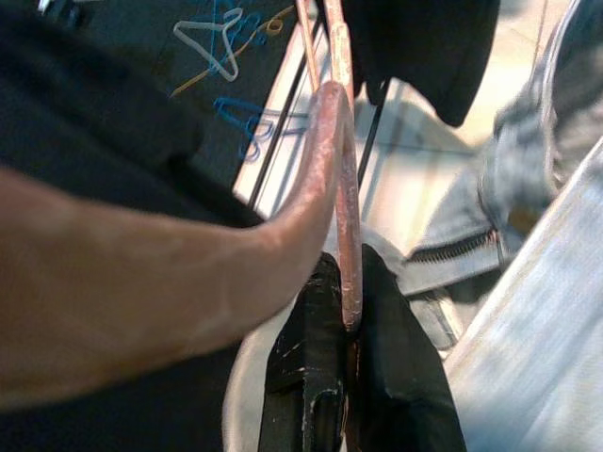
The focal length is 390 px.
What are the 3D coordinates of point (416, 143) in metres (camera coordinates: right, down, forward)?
(0.257, -0.188, 0.880)

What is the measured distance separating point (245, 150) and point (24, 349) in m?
0.94

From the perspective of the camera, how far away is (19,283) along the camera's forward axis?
6.0cm

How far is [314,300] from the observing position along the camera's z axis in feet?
0.24

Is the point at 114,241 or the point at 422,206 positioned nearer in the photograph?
the point at 114,241

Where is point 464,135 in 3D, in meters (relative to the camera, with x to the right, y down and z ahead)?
(0.359, -0.204, 0.863)

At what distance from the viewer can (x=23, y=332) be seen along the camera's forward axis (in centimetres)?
6.3

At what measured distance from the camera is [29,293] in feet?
0.20

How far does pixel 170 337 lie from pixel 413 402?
4.7cm

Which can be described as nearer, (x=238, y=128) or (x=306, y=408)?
(x=306, y=408)

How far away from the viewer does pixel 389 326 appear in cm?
6.7

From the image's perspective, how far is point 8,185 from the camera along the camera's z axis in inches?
2.54

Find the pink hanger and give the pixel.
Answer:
(334, 180)

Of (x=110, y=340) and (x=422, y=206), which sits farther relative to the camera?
(x=422, y=206)

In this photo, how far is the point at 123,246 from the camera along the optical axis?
7.1 cm

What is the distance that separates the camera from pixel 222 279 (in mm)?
77
